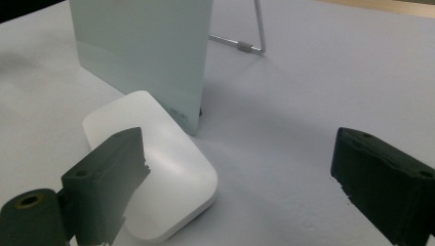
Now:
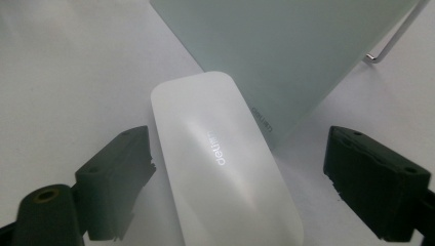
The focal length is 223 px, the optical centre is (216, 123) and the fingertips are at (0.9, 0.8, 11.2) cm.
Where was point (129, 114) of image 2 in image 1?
[72, 148]
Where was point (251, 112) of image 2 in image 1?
[169, 112]
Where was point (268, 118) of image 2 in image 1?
[182, 111]
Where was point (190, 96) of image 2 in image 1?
[115, 114]
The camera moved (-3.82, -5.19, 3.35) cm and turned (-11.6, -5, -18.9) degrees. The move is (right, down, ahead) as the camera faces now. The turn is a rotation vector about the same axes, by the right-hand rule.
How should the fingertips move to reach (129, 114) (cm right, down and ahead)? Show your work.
In image 1: (72, 148)
Lens distortion: small
Corrected for the turn = (72, 148) rotated by (11.6, 5, 18.9) degrees = (103, 60)
Disparity in y = 60 - 114 = -54 px
Pixels from centre = 60 - 123 = -63 px
Depth = (focal length · move down - pixels from centre · move ahead) / disparity = (223 · (-5.19) - (-63) · 3.35) / (-54) = (-1157.37 - (-211.05)) / (-54) = -946.32 / (-54) = 17.5 cm
Right of the camera = (x - centre x) · depth / focal length = (129 - 216) · 17.5 / 223 = -6.8 cm
Down from the camera = (y - centre y) · depth / focal length = (114 - 123) · 17.5 / 223 = -0.7 cm
From the fingertips = (right, down, depth) - fingertips = (-6.8, -0.7, 17.5) - (0.9, 0.8, 11.2) = (-7.7, -1.5, 6.3) cm
If I closed now, would that point be between the fingertips? no
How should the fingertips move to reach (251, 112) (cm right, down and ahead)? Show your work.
In image 1: (169, 112)
Lens distortion: small
Corrected for the turn = (169, 112) rotated by (11.6, 5, 18.9) degrees = (201, 55)
Disparity in y = 55 - 112 = -57 px
Pixels from centre = 55 - 123 = -68 px
Depth = (focal length · move down - pixels from centre · move ahead) / disparity = (223 · (-5.19) - (-68) · 3.35) / (-57) = (-1157.37 - (-227.8)) / (-57) = -929.57 / (-57) = 16.3 cm
Right of the camera = (x - centre x) · depth / focal length = (251 - 216) · 16.3 / 223 = 2.6 cm
Down from the camera = (y - centre y) · depth / focal length = (112 - 123) · 16.3 / 223 = -0.8 cm
From the fingertips = (right, down, depth) - fingertips = (2.6, -0.8, 16.3) - (0.9, 0.8, 11.2) = (1.7, -1.6, 5.1) cm
If I closed now, would that point be between the fingertips? no
